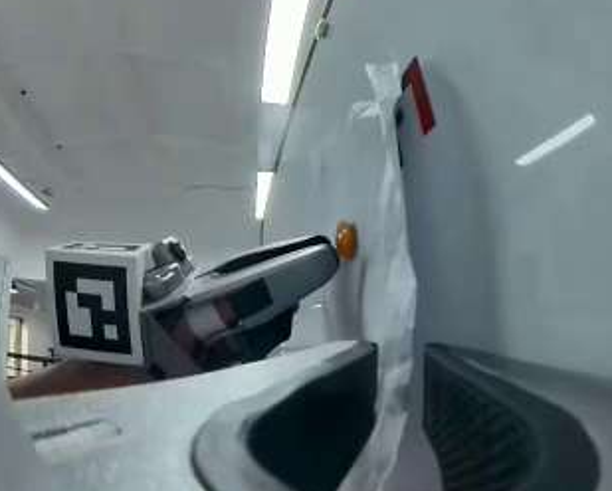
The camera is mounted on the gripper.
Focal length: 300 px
[request] Please report the distance between the lens and the point @ (345, 236). Tell me briefly.
[reply] Somewhere near 23.3 cm.
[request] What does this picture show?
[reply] A gripper's dark jaws are around a strip of clear, crinkled plastic next to a glossy pale surface, with another gripper carrying a marker cube nearby.
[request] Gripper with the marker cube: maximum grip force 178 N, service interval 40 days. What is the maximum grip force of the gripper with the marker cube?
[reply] Its maximum grip force is 178 N.
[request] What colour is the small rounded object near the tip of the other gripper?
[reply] It is orange.
